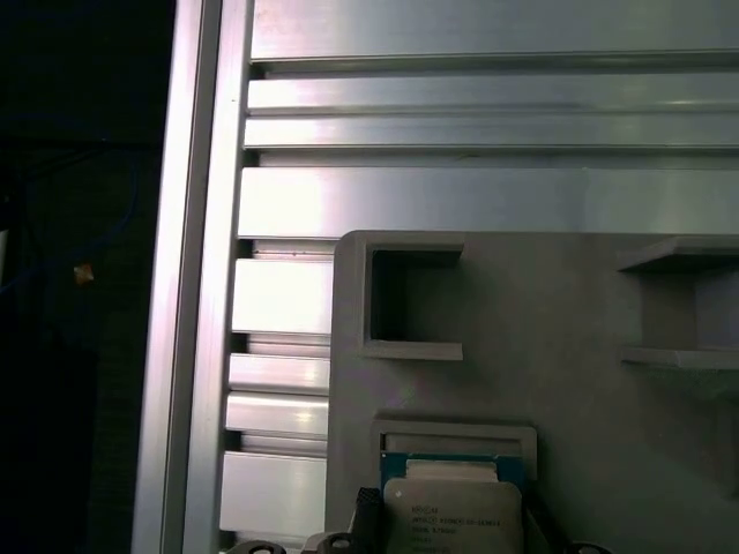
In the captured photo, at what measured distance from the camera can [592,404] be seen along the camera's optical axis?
166 mm

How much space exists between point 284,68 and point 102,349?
3.528 feet

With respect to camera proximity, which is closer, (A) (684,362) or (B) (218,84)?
(A) (684,362)

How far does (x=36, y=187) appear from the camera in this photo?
111.2 centimetres

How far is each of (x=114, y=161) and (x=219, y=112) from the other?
108.6cm

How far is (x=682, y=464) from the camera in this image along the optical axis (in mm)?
162

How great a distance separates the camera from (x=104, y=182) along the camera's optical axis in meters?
1.098

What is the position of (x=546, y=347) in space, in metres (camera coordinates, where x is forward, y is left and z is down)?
(0.170, -0.065, 0.024)

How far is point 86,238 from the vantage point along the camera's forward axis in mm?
1089

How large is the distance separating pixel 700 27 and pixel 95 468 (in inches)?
49.64

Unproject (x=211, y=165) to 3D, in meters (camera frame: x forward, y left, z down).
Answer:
(0.194, 0.068, -0.050)

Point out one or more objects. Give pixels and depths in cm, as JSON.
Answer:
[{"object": "cpu", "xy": [450, 518], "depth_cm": 12.0}]

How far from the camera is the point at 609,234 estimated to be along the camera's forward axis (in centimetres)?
17.2

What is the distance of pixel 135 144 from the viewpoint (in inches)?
43.24

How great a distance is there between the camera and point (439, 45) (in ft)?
0.625

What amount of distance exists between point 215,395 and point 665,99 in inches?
8.53

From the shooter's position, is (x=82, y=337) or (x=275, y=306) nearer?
(x=275, y=306)

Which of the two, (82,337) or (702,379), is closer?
(702,379)
